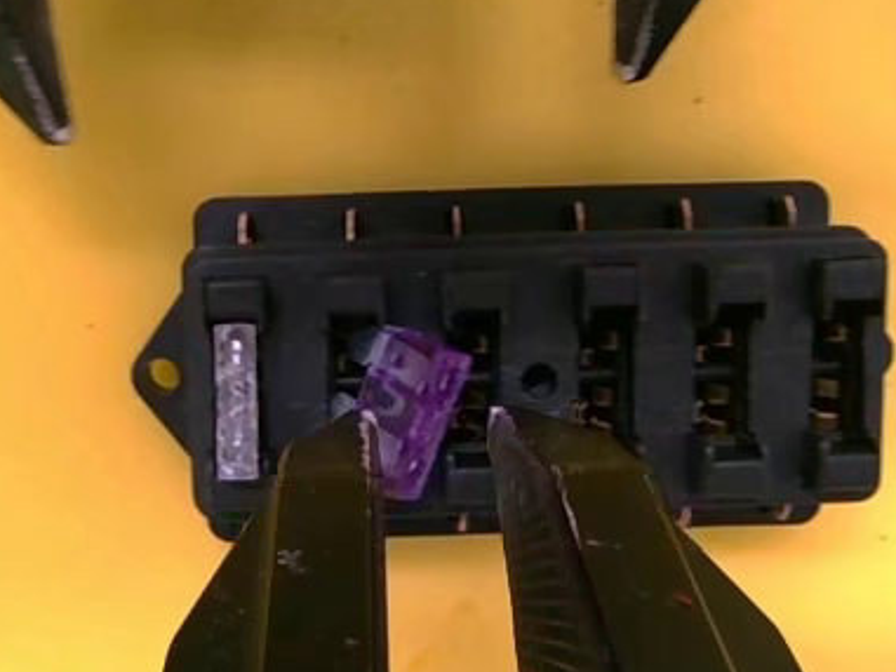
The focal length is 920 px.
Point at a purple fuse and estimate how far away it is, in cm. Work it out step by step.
Pixel: (412, 384)
Endpoints: (360, 397), (445, 428)
Apparent size = √((445 − 360)² + (428 − 397)²) = 90 px
True size ≈ 1.1 cm
Depth = focal length × true size / apparent size = 920 × 1.1 / 90 = 11.2 cm
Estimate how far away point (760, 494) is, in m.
0.114
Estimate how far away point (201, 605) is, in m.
0.068
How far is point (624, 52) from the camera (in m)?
0.110
